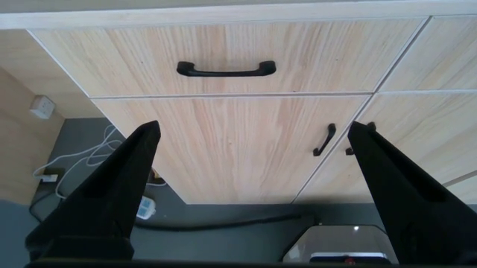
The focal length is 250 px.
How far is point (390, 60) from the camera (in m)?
0.323
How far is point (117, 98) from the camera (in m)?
0.386
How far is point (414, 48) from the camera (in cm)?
30.5
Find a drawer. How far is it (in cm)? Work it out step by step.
Location: (333, 56)
Edge pixels: (62, 65), (398, 54)
Span in pixels = sqrt((398 - 62)^2 + (65 - 54)^2) = 336 px
Physical span: about 43.1 cm
Depth = focal length * physical span / span in pixels = 250 * 43.1 / 336 = 32.1 cm
